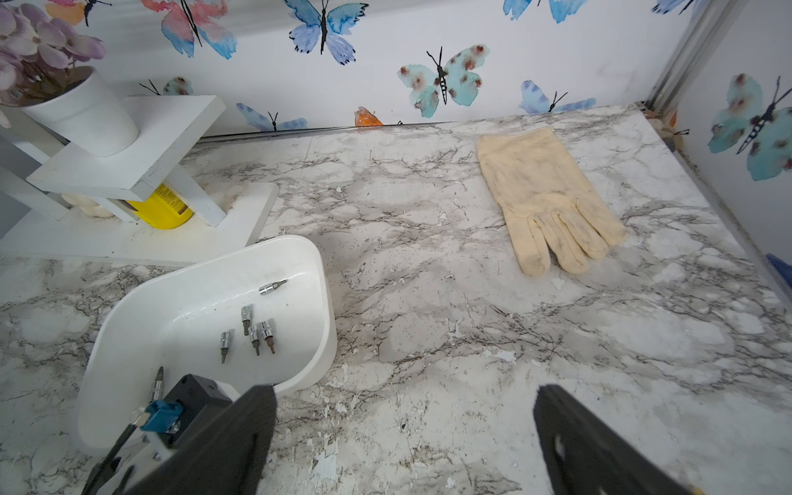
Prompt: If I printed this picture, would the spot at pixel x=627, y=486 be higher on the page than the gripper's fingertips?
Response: no

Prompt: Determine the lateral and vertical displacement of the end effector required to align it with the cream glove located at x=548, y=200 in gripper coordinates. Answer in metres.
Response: right 0.202 m, then down 0.029 m

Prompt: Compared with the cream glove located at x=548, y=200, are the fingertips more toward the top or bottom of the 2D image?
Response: bottom

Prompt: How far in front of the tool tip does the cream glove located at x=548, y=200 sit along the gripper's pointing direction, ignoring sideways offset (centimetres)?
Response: 30.2 cm

